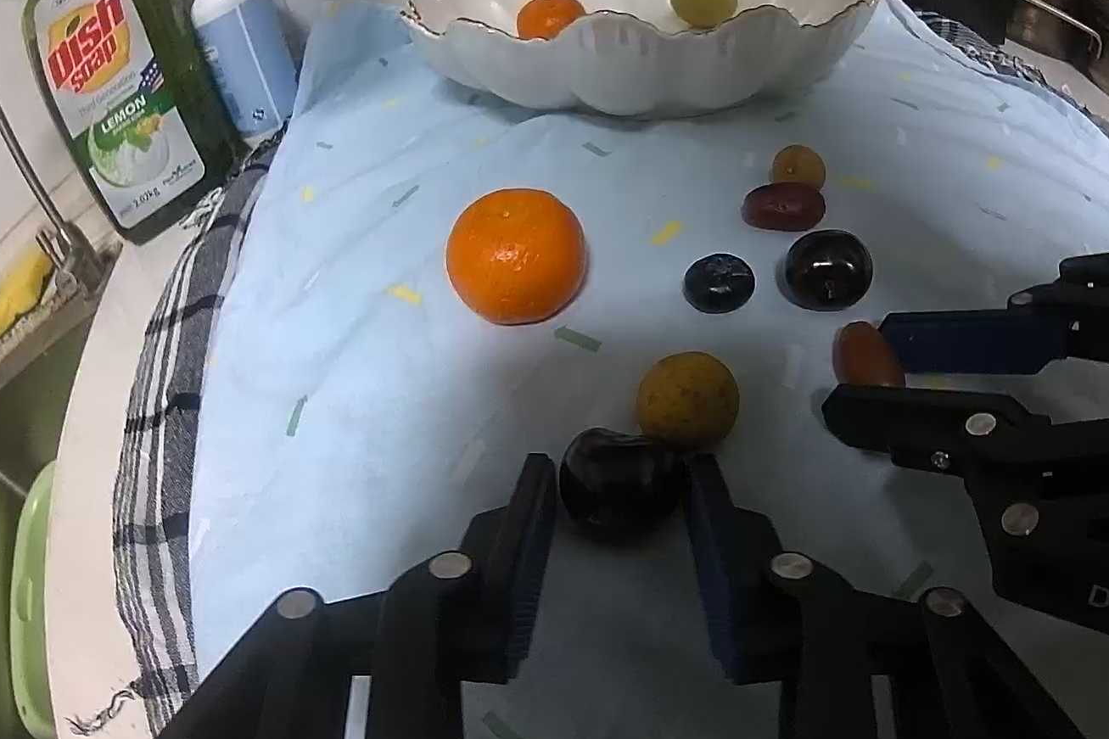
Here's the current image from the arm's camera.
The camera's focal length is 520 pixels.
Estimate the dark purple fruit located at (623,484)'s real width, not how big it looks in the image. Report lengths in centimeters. 2.7 cm.
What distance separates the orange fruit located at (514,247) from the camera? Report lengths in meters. 0.148 m.
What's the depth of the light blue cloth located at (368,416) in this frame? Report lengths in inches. 5.6 in.
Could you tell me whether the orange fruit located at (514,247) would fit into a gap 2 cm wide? No.
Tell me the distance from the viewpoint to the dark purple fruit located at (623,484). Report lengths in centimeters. 11.0 cm.
